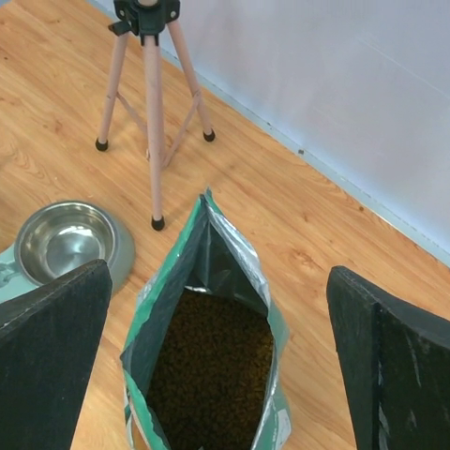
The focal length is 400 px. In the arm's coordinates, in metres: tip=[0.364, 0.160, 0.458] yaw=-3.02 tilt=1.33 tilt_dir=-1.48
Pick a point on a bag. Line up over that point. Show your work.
Bag: at (205, 400)
Where the gripper would land: (188, 360)
Offset right in the picture ≈ 0.020 m
Offset up in the picture ≈ -0.036 m
Picture right, in the arm's axes = (cos(yaw), sin(yaw)) = (cos(-3.02), sin(-3.02)) = (-0.993, -0.121)
Picture up, in the arm's axes = (-sin(yaw), cos(yaw)) = (0.121, -0.993)
Move = offset right × picture right + offset up × picture up = 0.020 × (-0.993, -0.121) + (-0.036) × (0.121, -0.993) = (-0.024, 0.033) m
New position = tip + move = (0.364, 0.160) + (-0.024, 0.033) = (0.340, 0.193) m
Distance to move = √((-0.024)² + 0.033²) = 0.041 m
Already lined up (within 0.02 m)? 0.041 ≥ 0.02, so no
